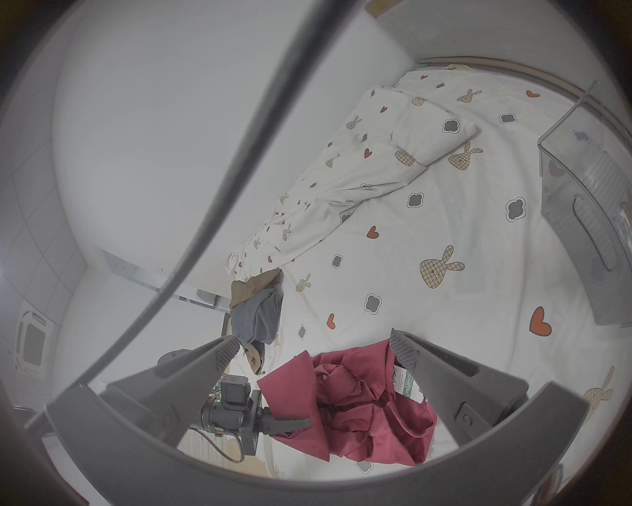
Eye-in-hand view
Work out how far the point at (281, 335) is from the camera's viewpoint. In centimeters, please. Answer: 62.0 centimeters.
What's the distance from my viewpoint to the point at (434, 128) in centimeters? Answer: 30.2 centimeters.
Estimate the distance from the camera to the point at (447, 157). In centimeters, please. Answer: 31.7 centimeters.
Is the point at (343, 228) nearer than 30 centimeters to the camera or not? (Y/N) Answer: N.
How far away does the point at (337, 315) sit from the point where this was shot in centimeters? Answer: 44.5 centimeters.
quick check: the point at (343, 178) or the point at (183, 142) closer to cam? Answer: The point at (343, 178).
